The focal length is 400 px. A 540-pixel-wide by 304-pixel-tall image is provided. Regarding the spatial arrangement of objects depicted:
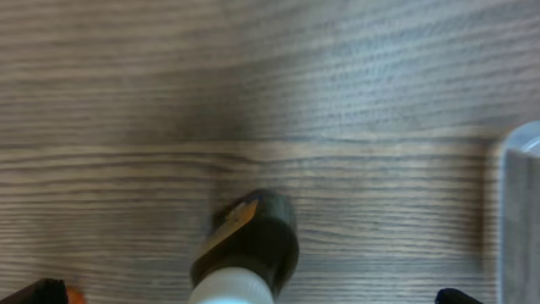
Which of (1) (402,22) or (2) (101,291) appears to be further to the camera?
(2) (101,291)

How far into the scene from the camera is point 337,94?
216mm

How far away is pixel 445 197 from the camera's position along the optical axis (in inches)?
8.71

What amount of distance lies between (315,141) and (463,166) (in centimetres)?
8.1

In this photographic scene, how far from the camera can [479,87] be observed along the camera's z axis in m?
0.21

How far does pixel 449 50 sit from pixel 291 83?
0.08 meters

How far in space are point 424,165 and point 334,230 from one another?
6.0 cm

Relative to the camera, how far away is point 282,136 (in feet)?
0.72

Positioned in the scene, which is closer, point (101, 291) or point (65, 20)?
point (65, 20)

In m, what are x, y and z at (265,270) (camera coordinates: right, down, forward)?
(-0.002, 0.042, 0.139)

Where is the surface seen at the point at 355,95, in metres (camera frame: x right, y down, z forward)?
(0.045, -0.030, 0.216)

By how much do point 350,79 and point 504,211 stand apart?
0.10 m

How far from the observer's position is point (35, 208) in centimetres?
23.3

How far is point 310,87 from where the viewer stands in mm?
217

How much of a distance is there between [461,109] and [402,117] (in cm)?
3.0

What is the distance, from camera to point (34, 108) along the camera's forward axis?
225 mm

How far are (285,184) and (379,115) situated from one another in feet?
0.21

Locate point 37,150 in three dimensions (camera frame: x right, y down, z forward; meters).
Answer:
(-0.139, -0.001, 0.228)

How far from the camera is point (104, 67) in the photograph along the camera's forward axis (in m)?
0.22

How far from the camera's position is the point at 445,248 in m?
0.23
